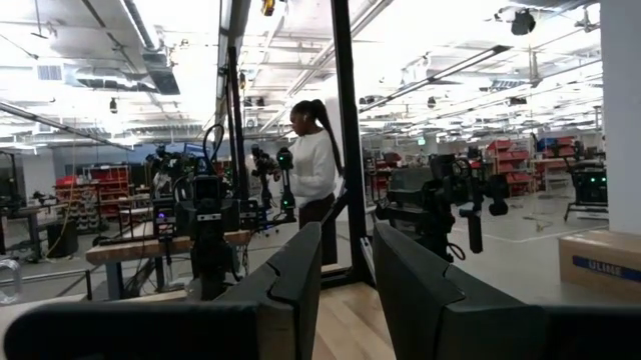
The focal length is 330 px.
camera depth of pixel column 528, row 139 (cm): 533
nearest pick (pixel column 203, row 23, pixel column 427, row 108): pixel column 203, row 23
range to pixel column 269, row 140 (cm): 560
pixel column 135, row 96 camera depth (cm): 517
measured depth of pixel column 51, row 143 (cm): 510
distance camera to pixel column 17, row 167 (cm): 501
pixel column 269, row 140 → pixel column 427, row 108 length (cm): 273
